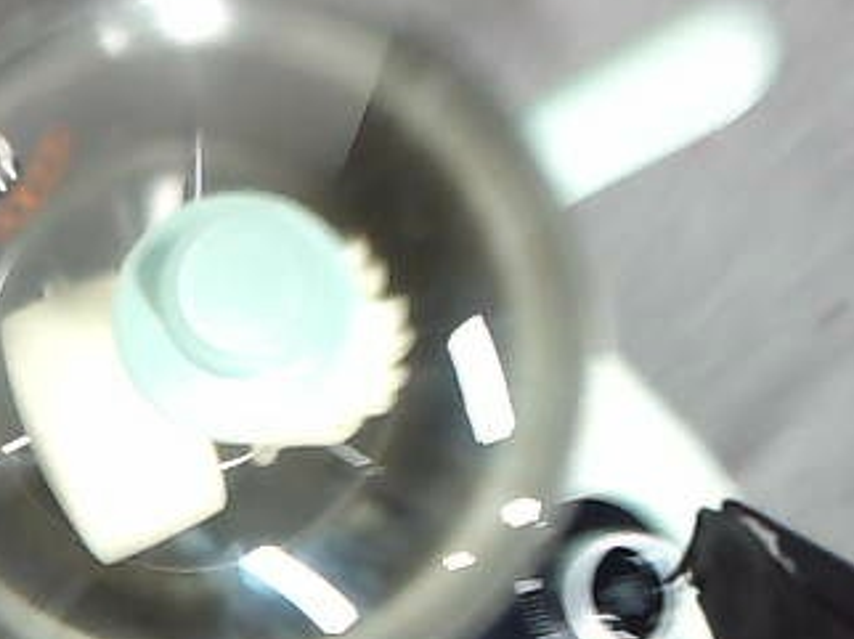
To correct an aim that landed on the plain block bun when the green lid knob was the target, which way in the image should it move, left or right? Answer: right
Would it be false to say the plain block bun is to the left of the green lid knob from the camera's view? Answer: no
